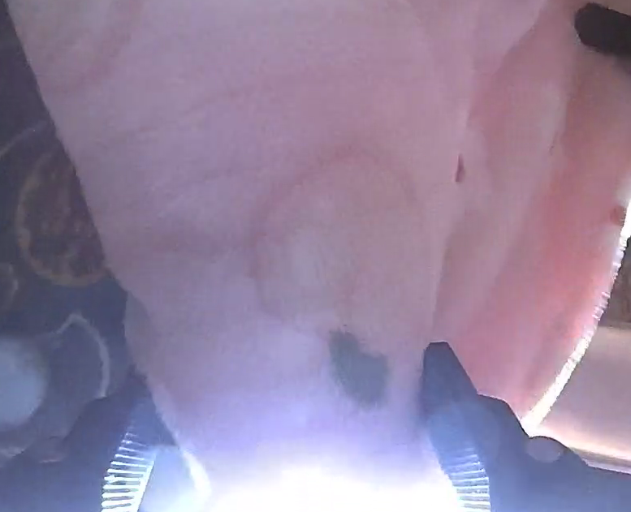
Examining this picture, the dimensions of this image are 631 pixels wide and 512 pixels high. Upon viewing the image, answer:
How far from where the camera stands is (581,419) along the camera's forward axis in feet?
2.953

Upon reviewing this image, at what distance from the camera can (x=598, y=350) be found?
1001mm

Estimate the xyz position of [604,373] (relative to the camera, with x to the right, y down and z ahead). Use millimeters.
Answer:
(638, 271, 948)

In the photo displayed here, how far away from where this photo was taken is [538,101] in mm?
167

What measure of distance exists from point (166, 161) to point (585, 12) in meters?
0.180

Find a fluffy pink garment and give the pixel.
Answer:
[266,105]

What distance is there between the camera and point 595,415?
0.888 metres

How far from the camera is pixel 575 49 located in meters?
0.174

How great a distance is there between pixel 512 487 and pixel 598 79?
17.2 cm

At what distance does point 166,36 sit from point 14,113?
0.092 metres

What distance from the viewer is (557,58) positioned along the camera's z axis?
17.1cm

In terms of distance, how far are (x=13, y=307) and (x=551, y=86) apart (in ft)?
0.716

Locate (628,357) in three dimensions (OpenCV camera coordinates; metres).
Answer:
(0.696, 0.239, 0.934)

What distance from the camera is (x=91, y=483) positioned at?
71 millimetres

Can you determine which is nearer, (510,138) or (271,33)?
(271,33)

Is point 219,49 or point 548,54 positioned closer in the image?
point 219,49

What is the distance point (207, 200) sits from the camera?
0.338 ft
